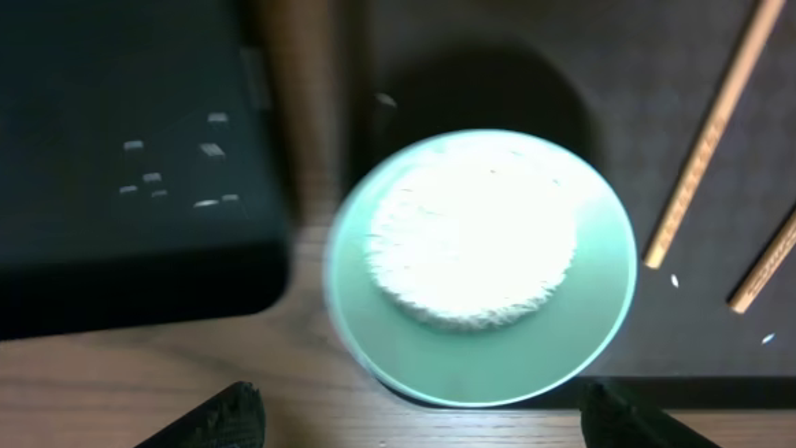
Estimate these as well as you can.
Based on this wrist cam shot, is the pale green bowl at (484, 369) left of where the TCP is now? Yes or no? No
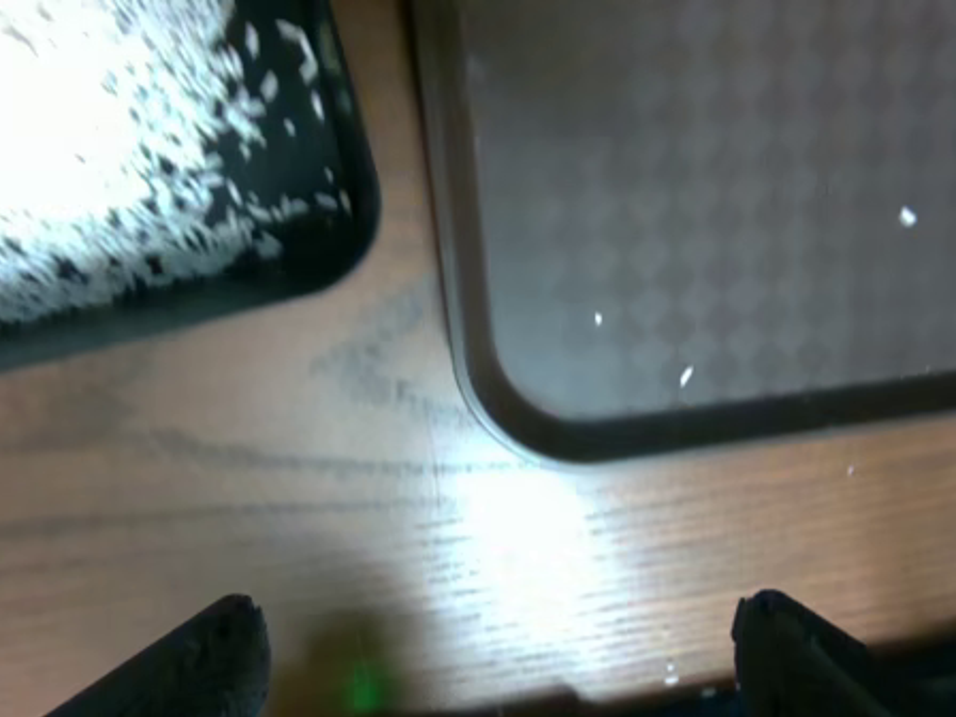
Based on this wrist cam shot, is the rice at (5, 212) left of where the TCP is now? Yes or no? Yes
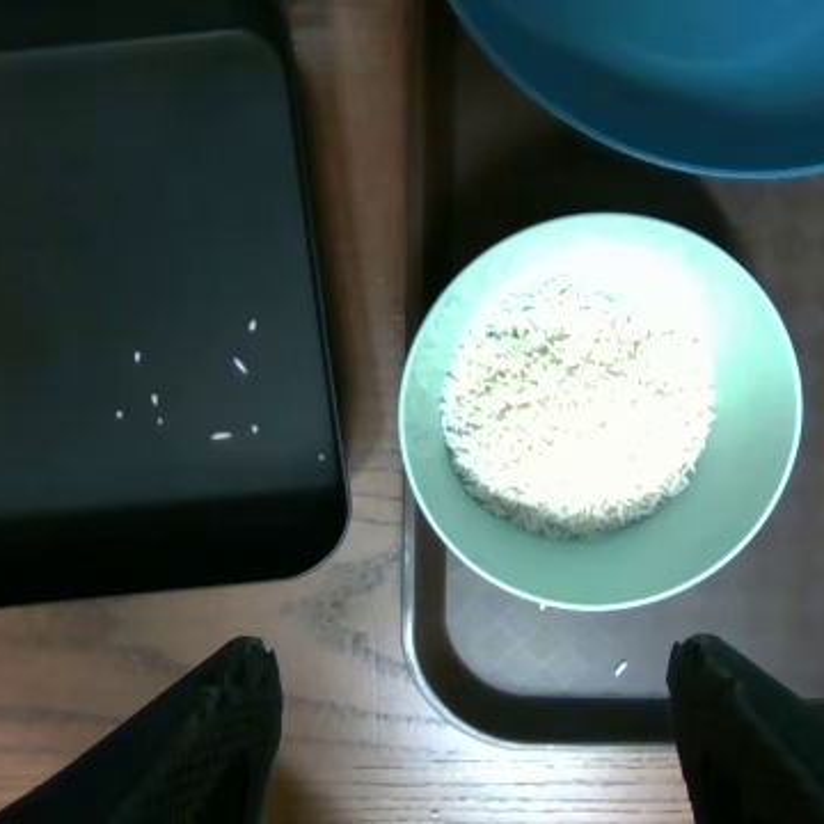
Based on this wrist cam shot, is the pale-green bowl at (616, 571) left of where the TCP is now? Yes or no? No
